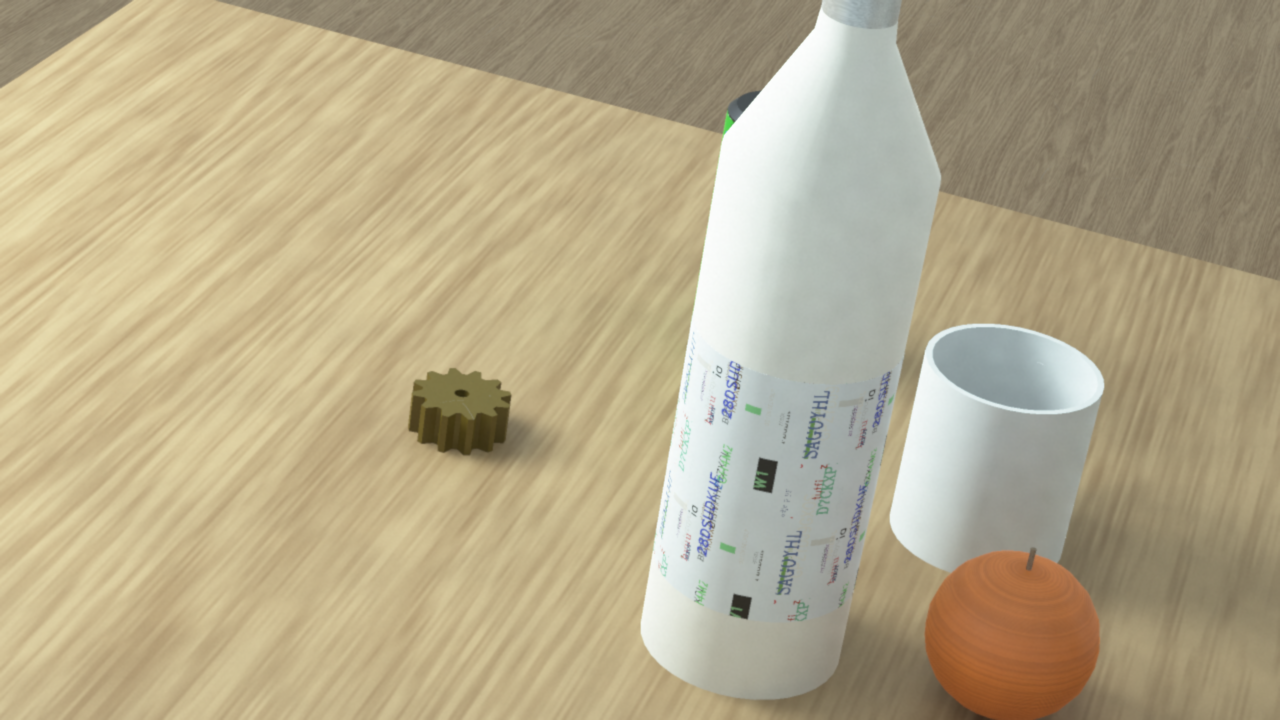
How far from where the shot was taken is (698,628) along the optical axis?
1.15 metres

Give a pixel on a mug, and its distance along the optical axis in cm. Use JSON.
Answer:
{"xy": [991, 450], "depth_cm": 123.7}

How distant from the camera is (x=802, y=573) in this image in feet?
3.72

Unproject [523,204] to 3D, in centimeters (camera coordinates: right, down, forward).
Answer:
(-6.6, -8.8, 154.7)

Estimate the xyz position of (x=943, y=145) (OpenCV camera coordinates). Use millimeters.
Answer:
(388, -274, 3506)

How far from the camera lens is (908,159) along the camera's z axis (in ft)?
3.48

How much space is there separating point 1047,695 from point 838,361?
0.18 metres

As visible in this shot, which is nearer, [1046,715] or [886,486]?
[1046,715]

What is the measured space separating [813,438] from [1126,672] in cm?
21.7

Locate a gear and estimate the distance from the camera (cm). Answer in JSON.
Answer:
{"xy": [459, 411], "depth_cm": 129.7}

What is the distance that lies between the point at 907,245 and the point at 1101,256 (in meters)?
0.55

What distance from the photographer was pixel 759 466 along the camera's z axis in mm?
1107

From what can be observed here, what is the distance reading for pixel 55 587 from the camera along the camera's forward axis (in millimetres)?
1162

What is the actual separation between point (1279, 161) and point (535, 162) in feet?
7.26

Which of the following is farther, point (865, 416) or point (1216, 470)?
point (1216, 470)

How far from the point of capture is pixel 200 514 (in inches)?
48.26

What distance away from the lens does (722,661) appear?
115.3 cm

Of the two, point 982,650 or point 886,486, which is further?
point 886,486

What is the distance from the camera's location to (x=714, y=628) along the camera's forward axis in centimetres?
114.8
